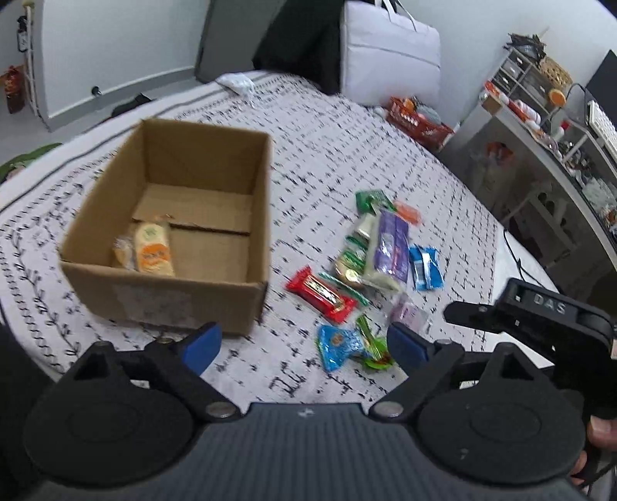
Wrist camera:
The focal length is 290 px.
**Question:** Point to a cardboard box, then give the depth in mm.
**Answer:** (166, 296), 179 mm

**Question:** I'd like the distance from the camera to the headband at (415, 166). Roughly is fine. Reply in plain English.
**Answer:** I can't find the headband in this picture.

